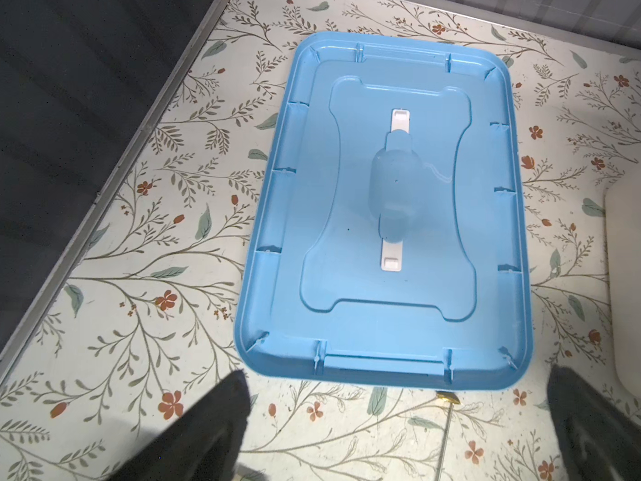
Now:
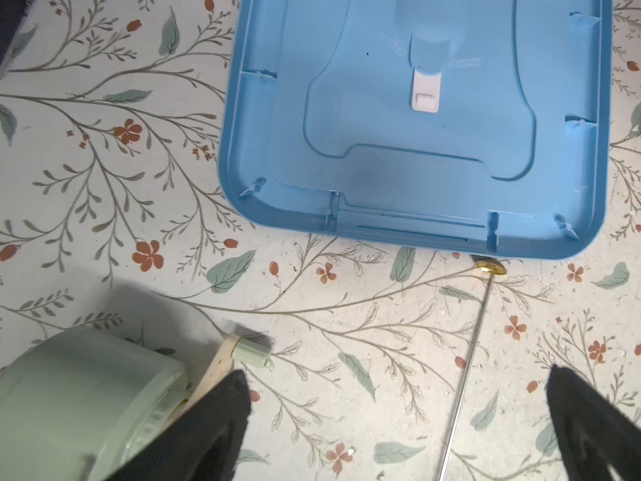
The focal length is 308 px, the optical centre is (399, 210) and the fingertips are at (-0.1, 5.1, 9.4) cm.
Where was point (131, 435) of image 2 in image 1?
out of view
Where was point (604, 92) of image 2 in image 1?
[523, 247]
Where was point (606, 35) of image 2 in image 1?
[520, 204]
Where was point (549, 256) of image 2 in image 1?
[495, 387]
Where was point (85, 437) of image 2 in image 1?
out of view
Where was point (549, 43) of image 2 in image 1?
[481, 211]
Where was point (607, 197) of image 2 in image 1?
[535, 330]
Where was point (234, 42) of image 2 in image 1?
[252, 225]
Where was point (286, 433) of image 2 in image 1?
out of view
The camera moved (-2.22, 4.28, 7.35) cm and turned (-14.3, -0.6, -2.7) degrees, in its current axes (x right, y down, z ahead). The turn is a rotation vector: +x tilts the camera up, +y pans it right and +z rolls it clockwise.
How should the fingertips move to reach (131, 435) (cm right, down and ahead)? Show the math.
In image 1: out of view, so can't triangulate
Depth by eye ≈ 13.7 cm
Right of the camera ≈ -12.0 cm
Down from the camera ≈ 9.4 cm
From the fingertips = (right, down, depth) - fingertips = (-12.0, 9.4, 13.7) - (-0.1, 5.1, 9.4) = (-11.9, 4.3, 4.3) cm
Between the fingers? no
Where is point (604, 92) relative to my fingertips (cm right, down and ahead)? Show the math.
In image 1: (523, 247)
Lens distortion: small, but non-square pixels can throw off triangulation
Depth by eye ≈ 21.0 cm
Right of the camera ≈ 14.0 cm
Down from the camera ≈ -7.6 cm
From the fingertips = (right, down, depth) - fingertips = (14.0, -7.6, 21.0) - (-0.1, 5.1, 9.4) = (14.1, -12.7, 11.6) cm
Between the fingers? no
